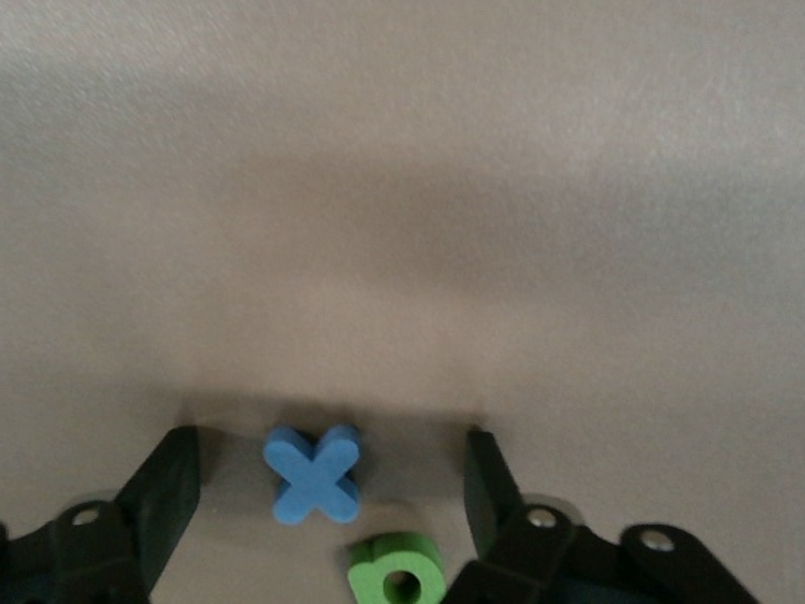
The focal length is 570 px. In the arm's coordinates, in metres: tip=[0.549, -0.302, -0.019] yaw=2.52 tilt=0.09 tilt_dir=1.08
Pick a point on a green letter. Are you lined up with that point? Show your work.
Green letter: pixel (400, 575)
Spot straight below the gripper: (330, 473)
Offset right in the image ≈ 0.020 m
Offset up in the image ≈ -0.024 m
Image right, in the arm's axes = (cos(yaw), sin(yaw)) = (cos(2.52), sin(2.52)) = (-0.813, 0.582)
Image up, in the arm's axes = (-sin(yaw), cos(yaw)) = (-0.582, -0.813)
Move = offset right * image right + offset up * image up = 0.020 * (-0.813, 0.582) + (-0.024) * (-0.582, -0.813) = (-0.002, 0.031) m
New position = tip + move = (0.549, -0.302) + (-0.002, 0.031) = (0.547, -0.271) m
Distance to move = sqrt((-0.002)^2 + 0.031^2) = 0.031 m
Lined up (within 0.02 m)? 0.031 >= 0.02, so no
